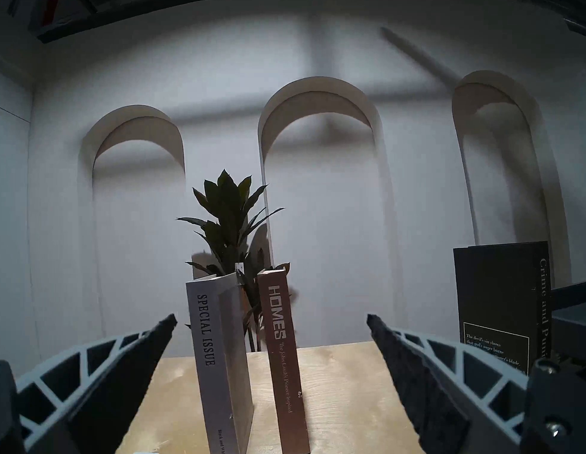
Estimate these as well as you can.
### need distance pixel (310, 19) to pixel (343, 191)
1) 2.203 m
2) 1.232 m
2

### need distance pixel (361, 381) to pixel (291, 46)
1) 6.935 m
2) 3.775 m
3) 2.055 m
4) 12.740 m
3

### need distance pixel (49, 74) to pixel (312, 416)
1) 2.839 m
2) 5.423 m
1

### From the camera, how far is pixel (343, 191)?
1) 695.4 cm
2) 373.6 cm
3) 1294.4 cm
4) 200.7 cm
4

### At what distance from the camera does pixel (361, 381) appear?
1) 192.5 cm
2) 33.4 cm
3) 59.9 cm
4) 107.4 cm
3

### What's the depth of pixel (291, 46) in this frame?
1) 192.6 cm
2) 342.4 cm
1

